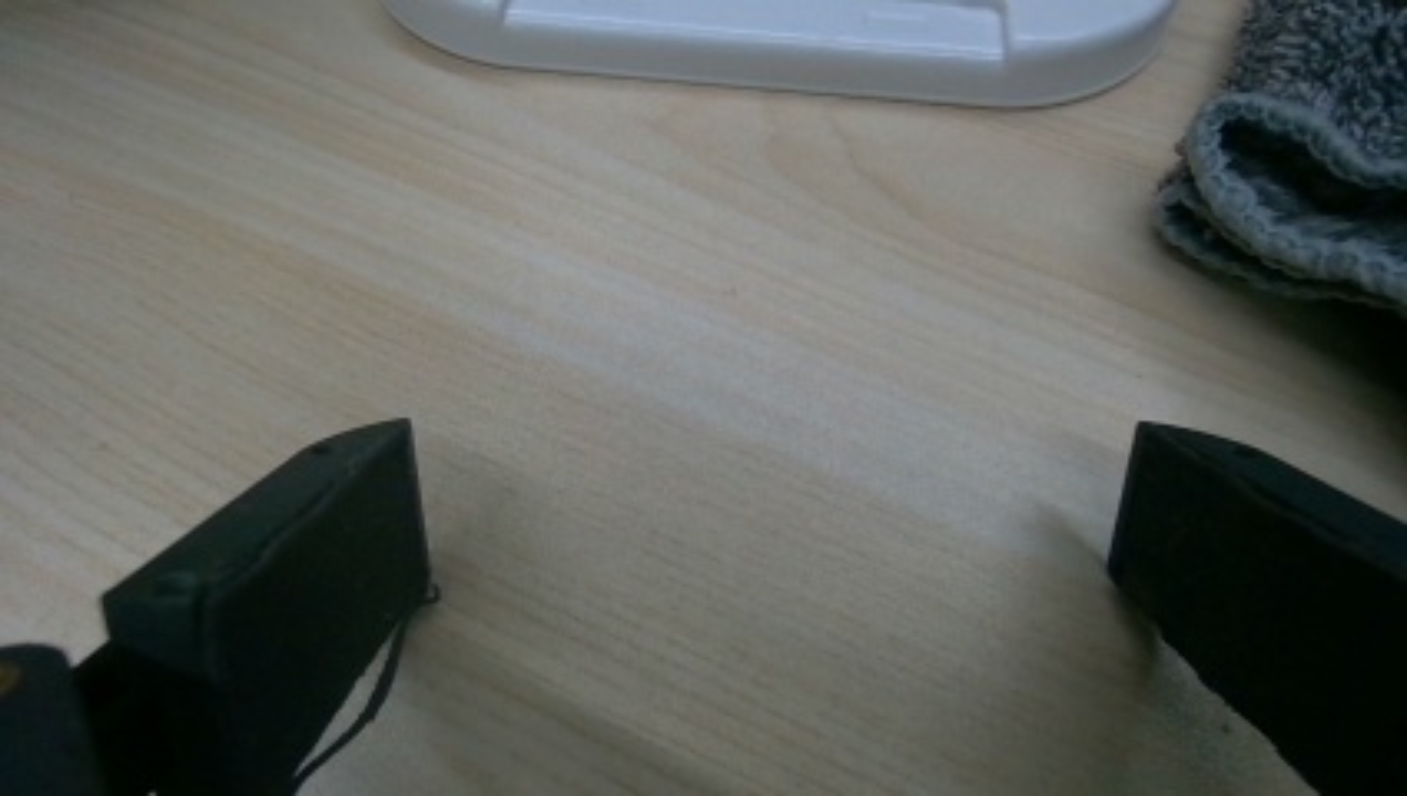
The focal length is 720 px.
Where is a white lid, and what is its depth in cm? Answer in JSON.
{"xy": [944, 51], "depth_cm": 13.0}
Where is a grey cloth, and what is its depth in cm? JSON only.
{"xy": [1282, 194], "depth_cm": 10.2}
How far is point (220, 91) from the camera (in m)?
0.14
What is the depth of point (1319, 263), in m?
0.10
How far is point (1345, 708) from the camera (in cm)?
6.0
